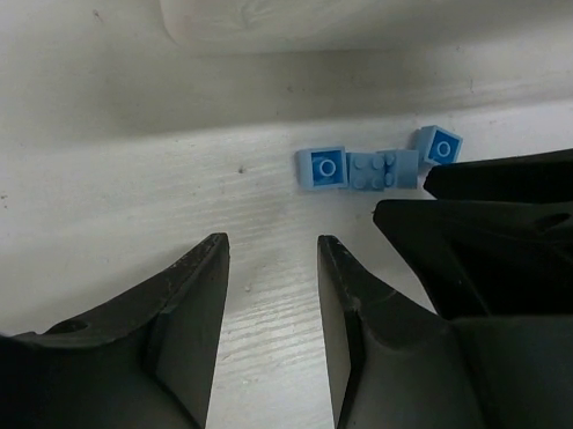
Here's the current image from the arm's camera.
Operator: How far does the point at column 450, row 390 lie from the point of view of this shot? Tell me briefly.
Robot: That's 4.0 cm.
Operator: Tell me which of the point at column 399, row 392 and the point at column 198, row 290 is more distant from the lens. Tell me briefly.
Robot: The point at column 198, row 290 lies farther out.
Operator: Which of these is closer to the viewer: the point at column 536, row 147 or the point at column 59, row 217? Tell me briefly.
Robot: That would be the point at column 59, row 217.
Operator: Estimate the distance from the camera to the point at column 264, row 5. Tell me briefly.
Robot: Looks like 10.1 cm.
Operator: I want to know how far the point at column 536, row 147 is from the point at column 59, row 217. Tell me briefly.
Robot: 21.3 cm or so.
